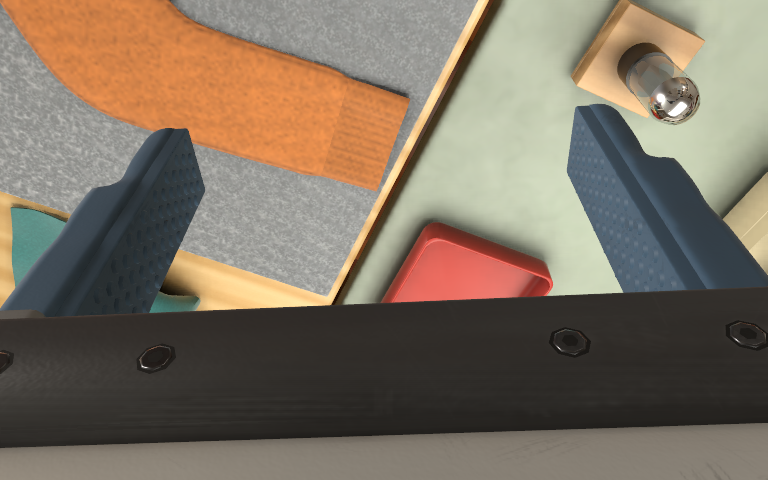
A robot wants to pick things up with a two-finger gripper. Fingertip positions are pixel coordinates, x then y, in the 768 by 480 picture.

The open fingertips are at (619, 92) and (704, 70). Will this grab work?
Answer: Yes

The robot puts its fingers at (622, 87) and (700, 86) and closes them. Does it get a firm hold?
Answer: Yes

